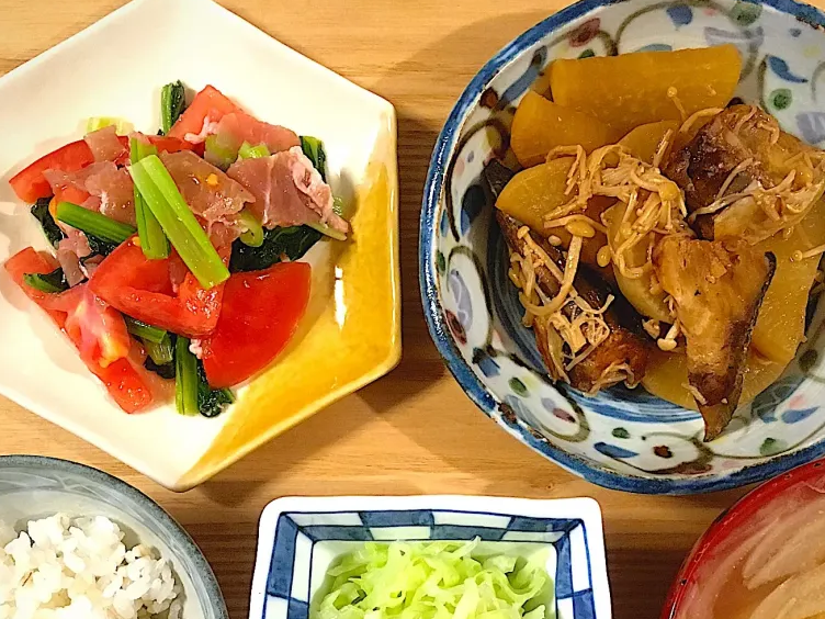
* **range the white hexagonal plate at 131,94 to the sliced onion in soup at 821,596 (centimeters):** 24.2
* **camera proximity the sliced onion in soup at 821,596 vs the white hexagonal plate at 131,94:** sliced onion in soup
